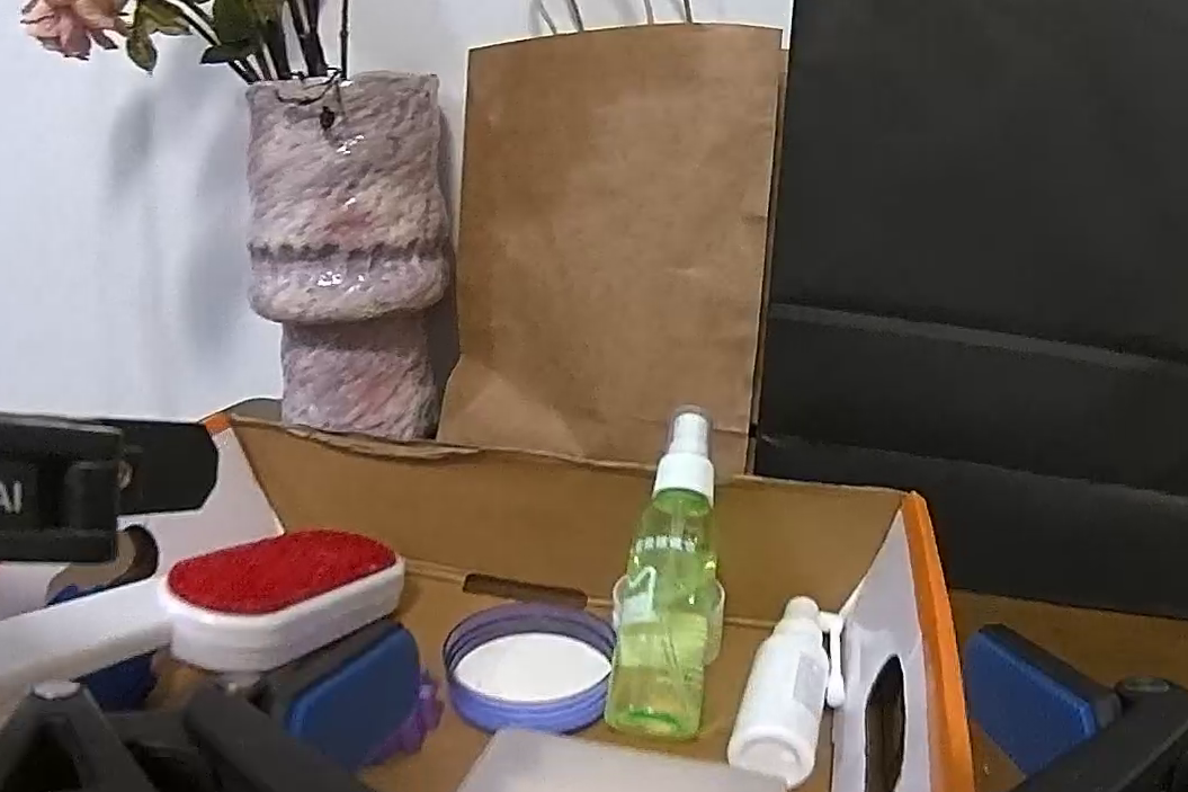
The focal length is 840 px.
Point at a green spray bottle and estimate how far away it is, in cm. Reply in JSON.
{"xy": [668, 587], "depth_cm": 28.5}
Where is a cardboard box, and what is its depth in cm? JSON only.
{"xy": [902, 633], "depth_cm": 26.2}
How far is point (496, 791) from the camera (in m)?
0.20
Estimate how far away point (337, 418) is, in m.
0.49
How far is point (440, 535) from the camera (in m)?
0.37
